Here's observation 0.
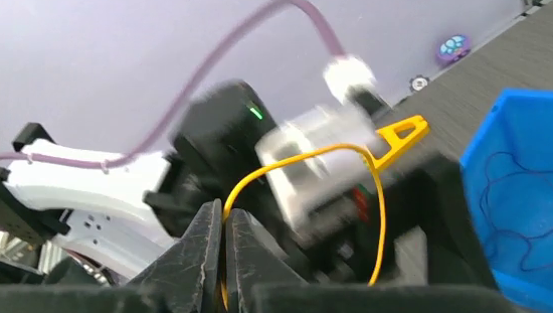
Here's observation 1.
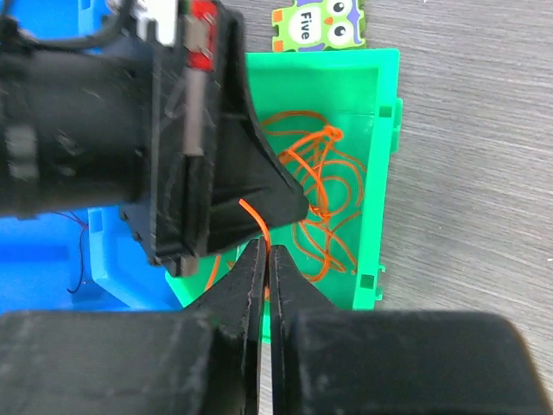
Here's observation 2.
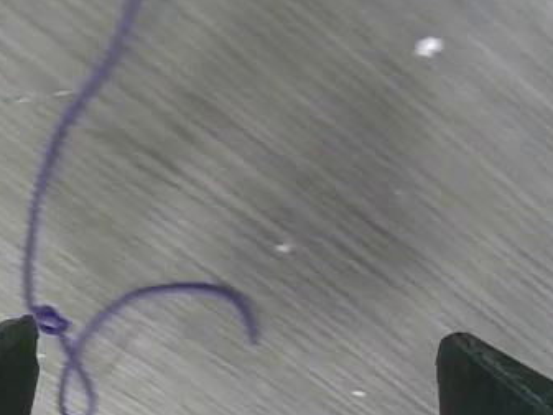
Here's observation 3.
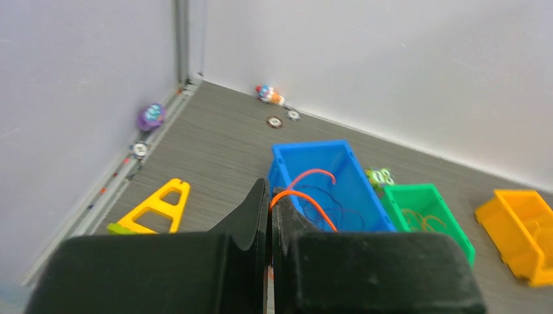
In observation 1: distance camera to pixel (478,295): 24 centimeters
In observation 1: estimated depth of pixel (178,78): 11 centimeters
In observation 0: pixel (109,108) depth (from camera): 75 centimeters
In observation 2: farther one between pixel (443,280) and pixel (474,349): pixel (443,280)
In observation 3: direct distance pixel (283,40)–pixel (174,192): 41 centimeters
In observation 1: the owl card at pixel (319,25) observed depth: 28 centimeters
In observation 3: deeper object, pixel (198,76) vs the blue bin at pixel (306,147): pixel (198,76)
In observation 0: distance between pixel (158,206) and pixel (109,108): 46 centimeters
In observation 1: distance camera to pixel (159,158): 12 centimeters
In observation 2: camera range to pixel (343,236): 19 centimeters
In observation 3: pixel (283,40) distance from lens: 64 centimeters
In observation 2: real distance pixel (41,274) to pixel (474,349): 12 centimeters
